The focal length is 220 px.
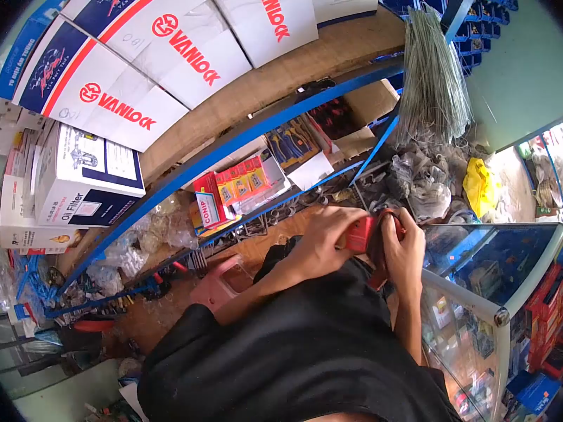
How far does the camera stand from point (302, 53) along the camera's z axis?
0.743 feet

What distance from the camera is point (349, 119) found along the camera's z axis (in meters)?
0.67

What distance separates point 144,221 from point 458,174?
1838 mm

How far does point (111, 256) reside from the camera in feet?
2.56

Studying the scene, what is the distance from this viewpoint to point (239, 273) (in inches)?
59.49

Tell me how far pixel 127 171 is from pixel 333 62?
30.2cm

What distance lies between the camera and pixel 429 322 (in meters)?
0.85

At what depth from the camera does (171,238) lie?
2.507ft

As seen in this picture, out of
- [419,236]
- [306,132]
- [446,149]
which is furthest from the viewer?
[446,149]

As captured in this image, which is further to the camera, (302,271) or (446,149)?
(446,149)

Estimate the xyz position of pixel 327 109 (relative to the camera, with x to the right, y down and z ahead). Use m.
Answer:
(0.153, -0.344, 0.661)

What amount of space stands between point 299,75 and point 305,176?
1.636 ft

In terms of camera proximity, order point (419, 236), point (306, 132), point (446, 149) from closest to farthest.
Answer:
point (419, 236), point (306, 132), point (446, 149)

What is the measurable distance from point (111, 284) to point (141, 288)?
66.1 centimetres

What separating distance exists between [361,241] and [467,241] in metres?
0.74

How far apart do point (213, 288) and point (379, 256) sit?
3.405ft

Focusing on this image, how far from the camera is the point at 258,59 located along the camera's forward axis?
22.2 centimetres

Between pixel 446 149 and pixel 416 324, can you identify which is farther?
pixel 446 149

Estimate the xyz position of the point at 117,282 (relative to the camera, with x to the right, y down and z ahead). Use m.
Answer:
(-0.858, 0.365, 0.839)

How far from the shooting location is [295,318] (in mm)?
282

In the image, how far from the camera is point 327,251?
1.070ft

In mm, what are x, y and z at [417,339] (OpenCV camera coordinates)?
(250, 237, 286)
